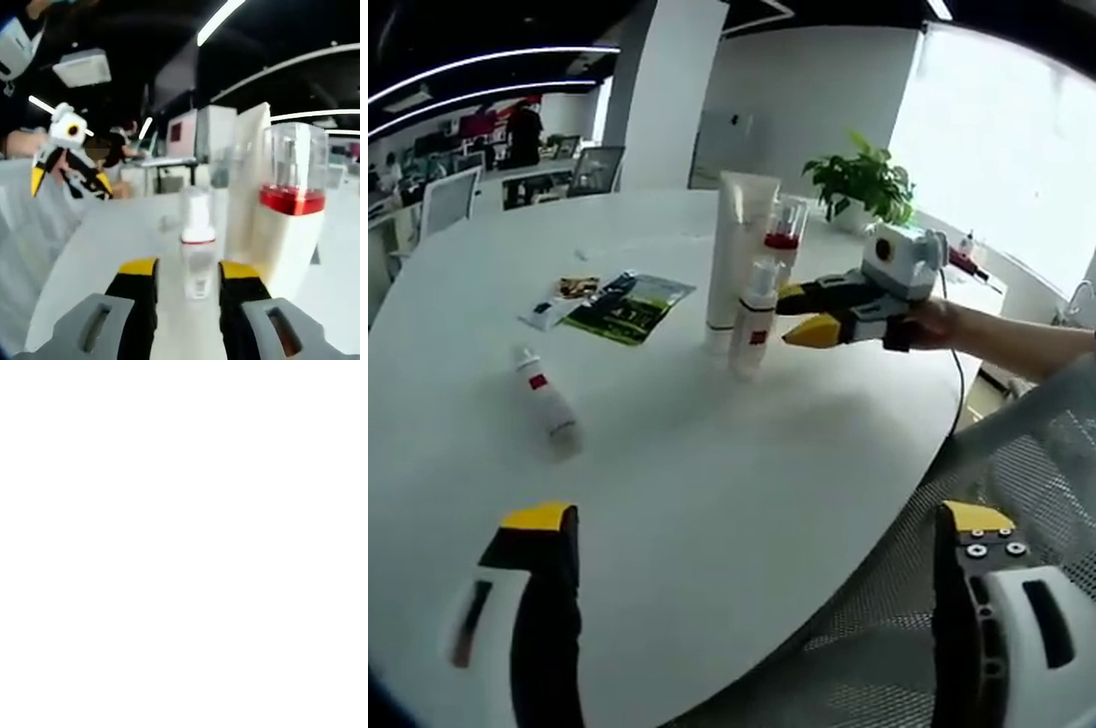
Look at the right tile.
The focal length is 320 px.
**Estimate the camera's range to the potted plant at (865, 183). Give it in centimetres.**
Estimated at 84.5 centimetres.

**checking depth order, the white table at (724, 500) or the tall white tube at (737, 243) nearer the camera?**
The nearer one is the white table.

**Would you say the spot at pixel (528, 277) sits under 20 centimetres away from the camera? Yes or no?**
No.

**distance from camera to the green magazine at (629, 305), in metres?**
0.394 metres.

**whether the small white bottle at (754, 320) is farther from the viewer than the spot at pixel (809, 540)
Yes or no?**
Yes.

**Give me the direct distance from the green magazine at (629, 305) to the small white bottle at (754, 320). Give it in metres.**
I'd say 0.195 metres.

